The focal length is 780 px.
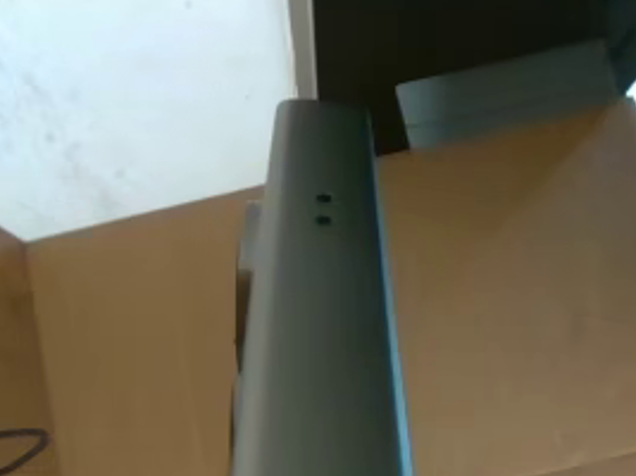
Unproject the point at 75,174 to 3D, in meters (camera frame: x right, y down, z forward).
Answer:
(-0.245, -0.063, 0.788)

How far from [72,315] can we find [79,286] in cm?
3.5

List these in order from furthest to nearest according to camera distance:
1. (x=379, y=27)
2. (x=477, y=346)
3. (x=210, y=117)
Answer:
1. (x=477, y=346)
2. (x=379, y=27)
3. (x=210, y=117)

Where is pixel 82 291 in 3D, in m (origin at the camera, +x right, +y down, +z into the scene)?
(-0.279, 0.064, 0.917)

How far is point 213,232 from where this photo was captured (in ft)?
3.016

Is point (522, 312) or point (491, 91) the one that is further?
point (491, 91)

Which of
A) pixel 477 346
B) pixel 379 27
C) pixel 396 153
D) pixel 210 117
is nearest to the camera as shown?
pixel 210 117

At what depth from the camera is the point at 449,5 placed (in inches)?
31.37

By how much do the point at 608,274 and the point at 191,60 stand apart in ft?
1.743

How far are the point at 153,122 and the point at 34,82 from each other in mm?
132

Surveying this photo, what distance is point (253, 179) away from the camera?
918 mm

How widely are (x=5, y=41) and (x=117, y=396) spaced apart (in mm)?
468

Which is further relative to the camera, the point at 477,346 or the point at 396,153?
the point at 396,153

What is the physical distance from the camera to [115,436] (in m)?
0.878

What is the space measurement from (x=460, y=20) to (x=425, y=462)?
1.580 ft

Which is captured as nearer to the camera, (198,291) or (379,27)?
(379,27)

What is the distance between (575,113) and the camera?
3.025ft

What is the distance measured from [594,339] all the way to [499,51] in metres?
0.353

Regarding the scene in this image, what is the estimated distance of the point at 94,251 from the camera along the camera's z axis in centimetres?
92.6

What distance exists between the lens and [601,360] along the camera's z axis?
0.859m

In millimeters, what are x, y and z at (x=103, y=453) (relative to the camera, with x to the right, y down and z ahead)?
(-245, 247, 875)

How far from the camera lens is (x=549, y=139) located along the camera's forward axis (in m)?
0.915

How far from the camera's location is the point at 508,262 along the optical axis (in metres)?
0.887
